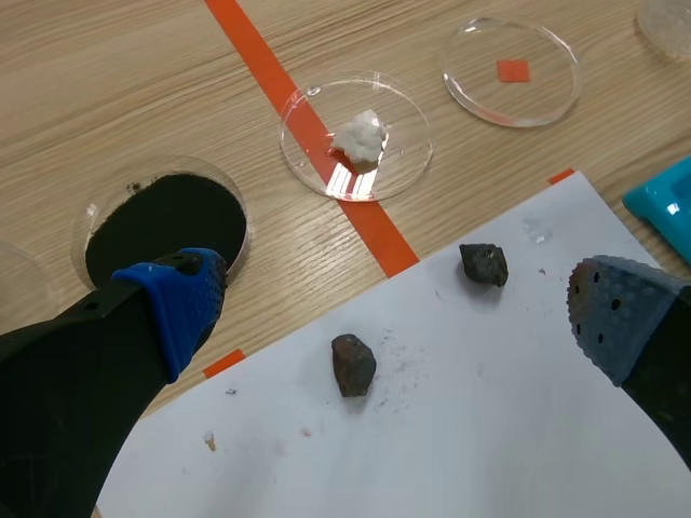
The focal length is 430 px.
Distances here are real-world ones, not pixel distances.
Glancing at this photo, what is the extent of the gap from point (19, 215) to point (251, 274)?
0.130m

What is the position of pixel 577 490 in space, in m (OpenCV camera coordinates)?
(0.102, 0.100, 0.188)

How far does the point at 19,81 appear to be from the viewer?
0.852 ft

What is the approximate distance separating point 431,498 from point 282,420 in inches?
2.91

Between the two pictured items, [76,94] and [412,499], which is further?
[76,94]

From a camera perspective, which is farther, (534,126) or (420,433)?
(534,126)

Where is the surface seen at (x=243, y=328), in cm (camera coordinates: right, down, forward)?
(-5.2, 3.0, 20.9)

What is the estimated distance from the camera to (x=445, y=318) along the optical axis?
21.5 cm

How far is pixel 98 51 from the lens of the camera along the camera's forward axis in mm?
272

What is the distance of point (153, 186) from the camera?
0.769ft

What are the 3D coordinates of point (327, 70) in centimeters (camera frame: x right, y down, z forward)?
(-1.4, -12.8, 27.5)

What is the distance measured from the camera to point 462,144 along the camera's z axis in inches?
10.14

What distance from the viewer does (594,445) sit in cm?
19.6

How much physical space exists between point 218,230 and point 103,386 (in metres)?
0.156

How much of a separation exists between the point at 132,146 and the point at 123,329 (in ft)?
0.670

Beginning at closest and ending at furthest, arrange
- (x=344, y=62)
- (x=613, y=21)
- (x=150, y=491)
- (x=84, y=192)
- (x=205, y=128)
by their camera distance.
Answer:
(x=150, y=491)
(x=84, y=192)
(x=205, y=128)
(x=344, y=62)
(x=613, y=21)

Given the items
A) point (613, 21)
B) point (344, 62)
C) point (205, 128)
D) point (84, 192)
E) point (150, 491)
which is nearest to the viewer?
point (150, 491)

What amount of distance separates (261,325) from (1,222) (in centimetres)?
15.2

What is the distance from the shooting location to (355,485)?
0.185 metres

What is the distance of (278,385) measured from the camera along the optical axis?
0.652ft

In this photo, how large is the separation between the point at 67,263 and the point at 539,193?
0.259 m

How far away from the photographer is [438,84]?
27.4 centimetres

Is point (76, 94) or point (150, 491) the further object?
point (76, 94)
